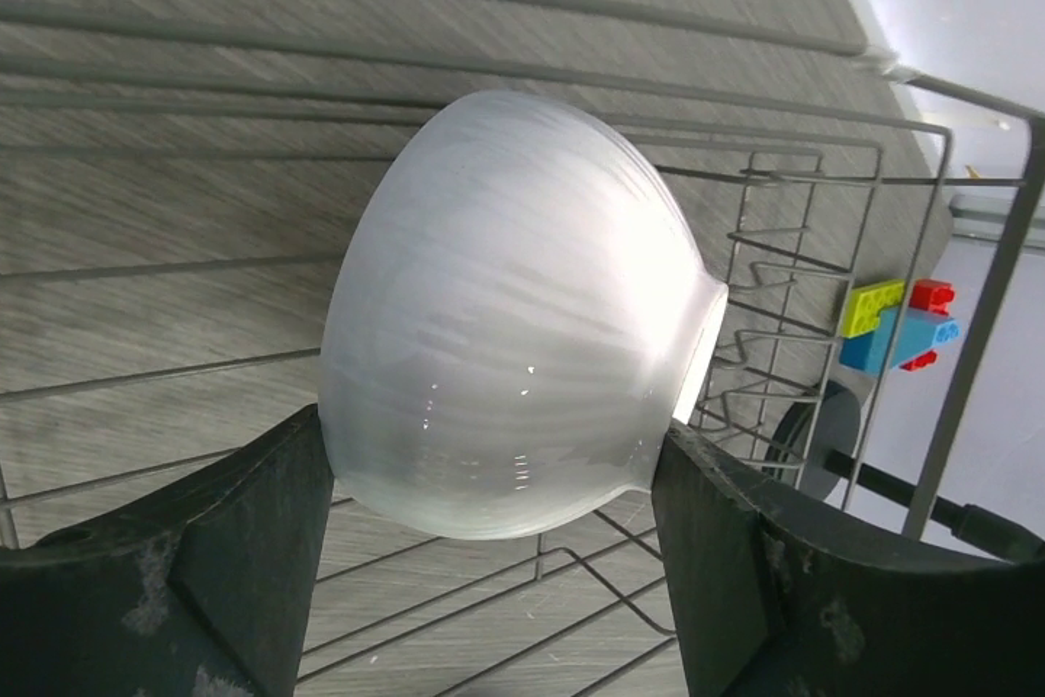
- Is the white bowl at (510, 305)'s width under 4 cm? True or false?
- False.
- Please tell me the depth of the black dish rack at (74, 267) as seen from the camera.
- About 17.6 cm.
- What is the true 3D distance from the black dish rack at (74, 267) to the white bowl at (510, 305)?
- About 13.6 cm.
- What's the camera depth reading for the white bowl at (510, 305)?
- About 11.7 cm.
